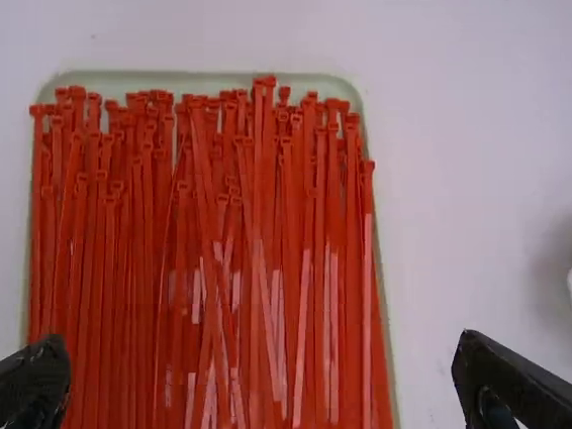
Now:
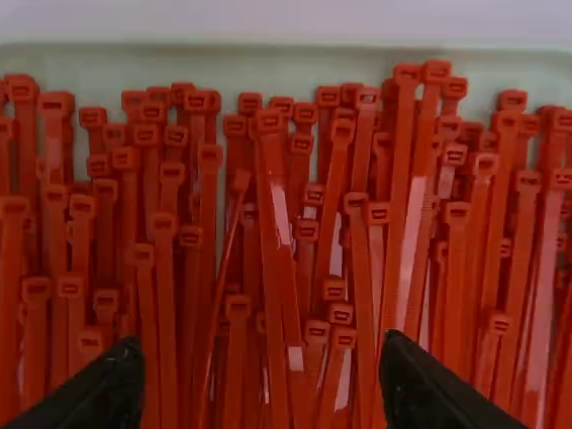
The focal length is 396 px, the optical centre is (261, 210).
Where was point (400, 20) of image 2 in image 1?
[259, 64]
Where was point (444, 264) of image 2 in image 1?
[282, 166]
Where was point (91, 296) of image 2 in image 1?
[109, 182]
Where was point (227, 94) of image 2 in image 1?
[177, 94]
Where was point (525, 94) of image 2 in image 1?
[316, 93]
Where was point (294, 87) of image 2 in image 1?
[208, 91]
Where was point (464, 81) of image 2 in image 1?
[288, 87]
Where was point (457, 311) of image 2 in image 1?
[290, 187]
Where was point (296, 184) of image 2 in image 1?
[210, 132]
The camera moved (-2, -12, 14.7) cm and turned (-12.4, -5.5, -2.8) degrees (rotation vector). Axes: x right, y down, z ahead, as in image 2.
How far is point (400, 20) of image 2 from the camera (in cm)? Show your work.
In image 1: (259, 64)
Lens distortion: small
Corrected for the turn = (259, 64) rotated by (12.4, 5.5, 2.8) degrees = (310, -44)
Shift in x = 310 - 400 = -90 px
Pixels from centre = 310 - 261 = 49 px
Depth = (focal length × move right - pixels from centre × move ahead) / shift = (396 × (-2) - 49 × 14.7) / (-90) = (-792 - 720.3) / (-90) = -1512.3 / (-90) = 16.8 cm
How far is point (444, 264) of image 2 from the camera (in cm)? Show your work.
In image 1: (282, 166)
Lens distortion: small
Corrected for the turn = (282, 166) rotated by (12.4, 5.5, 2.8) degrees = (327, 77)
Shift in y = 77 - 264 = -187 px
Pixels from centre = 77 - 210 = -133 px
Depth = (focal length × move down - pixels from centre × move ahead) / shift = (396 × (-12) - (-133) × 14.7) / (-187) = (-4752 - (-1955.1)) / (-187) = -2796.9 / (-187) = 15.0 cm
